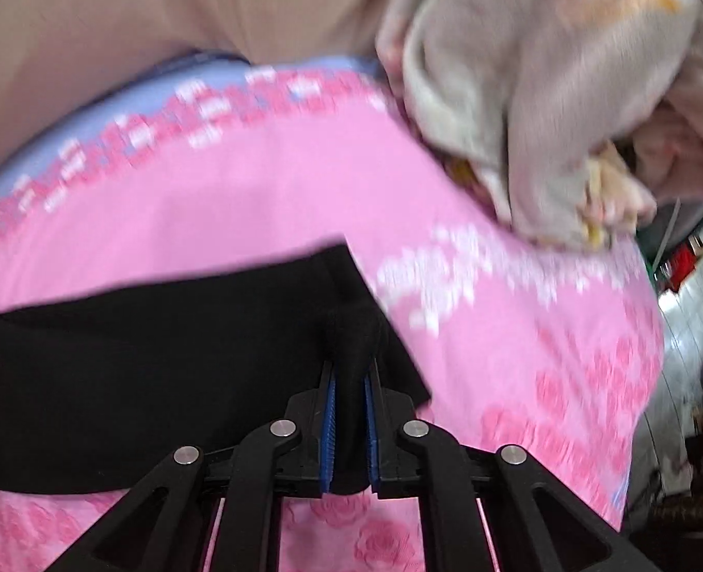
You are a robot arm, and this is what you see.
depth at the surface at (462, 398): 18.7 centimeters
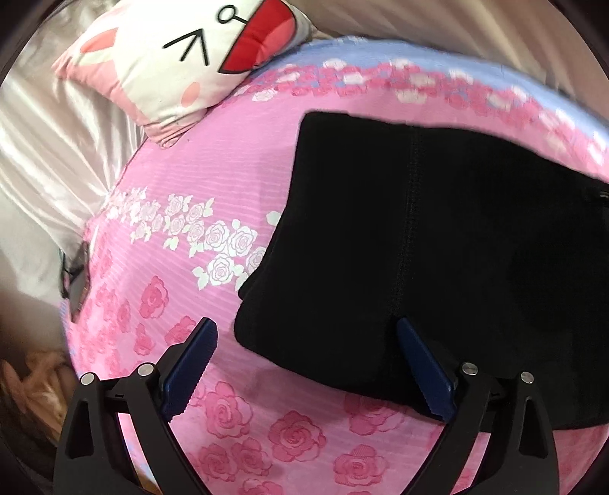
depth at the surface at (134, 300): 18.8 centimeters
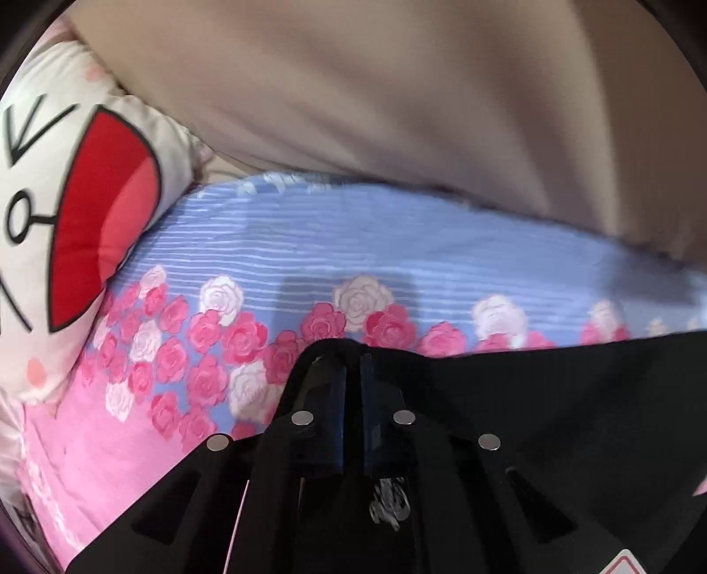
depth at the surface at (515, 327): 15.9 centimeters
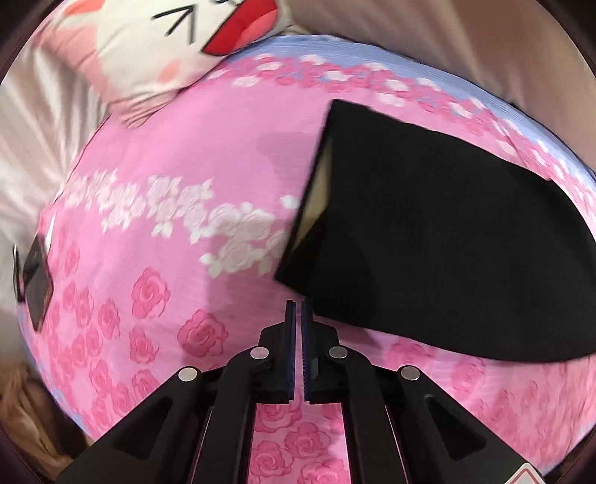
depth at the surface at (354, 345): 13.5 centimeters
